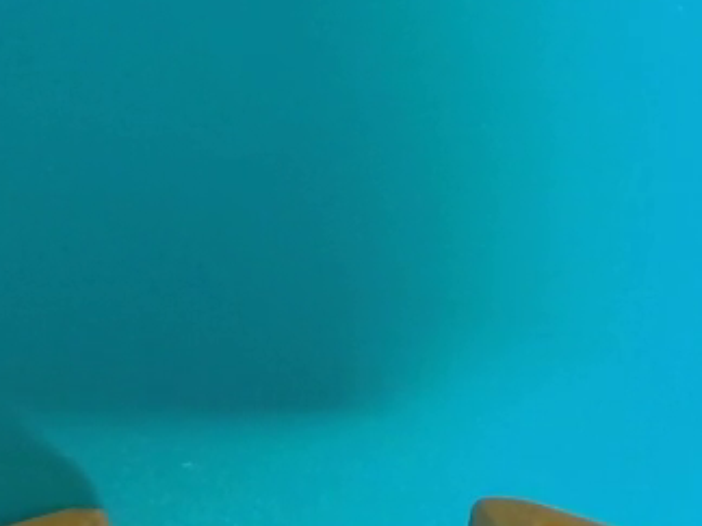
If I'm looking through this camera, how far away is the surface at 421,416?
113 mm
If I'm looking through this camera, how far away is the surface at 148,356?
90 mm
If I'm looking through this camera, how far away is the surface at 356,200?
98 mm
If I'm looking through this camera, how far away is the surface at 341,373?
104 mm
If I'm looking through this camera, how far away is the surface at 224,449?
98 mm
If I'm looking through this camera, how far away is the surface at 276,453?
102 mm
